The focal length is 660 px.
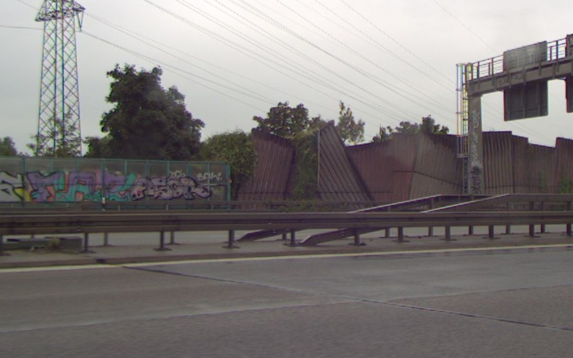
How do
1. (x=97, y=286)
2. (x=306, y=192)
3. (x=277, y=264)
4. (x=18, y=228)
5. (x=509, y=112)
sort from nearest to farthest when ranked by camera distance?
(x=97, y=286)
(x=277, y=264)
(x=18, y=228)
(x=306, y=192)
(x=509, y=112)

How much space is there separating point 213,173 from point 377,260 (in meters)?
23.5

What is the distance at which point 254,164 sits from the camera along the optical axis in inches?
1427

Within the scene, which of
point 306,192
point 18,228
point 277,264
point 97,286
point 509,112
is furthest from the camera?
point 509,112

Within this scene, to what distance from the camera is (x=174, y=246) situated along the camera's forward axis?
39.4 ft

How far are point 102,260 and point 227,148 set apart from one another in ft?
81.0

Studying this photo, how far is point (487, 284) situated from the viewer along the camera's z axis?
8743 millimetres

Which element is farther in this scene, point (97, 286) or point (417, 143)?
point (417, 143)

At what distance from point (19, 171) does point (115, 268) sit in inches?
876

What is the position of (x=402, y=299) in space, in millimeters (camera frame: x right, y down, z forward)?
(1374, 1367, 7693)

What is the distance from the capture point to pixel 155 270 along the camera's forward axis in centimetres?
954

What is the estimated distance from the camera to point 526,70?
36.1 m

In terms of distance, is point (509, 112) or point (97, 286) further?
point (509, 112)

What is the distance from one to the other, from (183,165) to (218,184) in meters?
1.97

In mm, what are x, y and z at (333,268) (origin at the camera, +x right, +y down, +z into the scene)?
(720, 1306, 9917)

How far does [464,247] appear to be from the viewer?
13.3 meters

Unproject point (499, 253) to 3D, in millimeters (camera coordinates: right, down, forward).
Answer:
(3960, 1334, 11974)

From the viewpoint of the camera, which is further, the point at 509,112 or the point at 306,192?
the point at 509,112

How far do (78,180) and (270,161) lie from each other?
10.4 m

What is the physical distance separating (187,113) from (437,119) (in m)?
20.3

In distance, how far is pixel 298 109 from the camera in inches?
1724

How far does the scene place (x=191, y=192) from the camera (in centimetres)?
3331

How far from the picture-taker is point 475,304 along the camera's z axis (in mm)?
7284
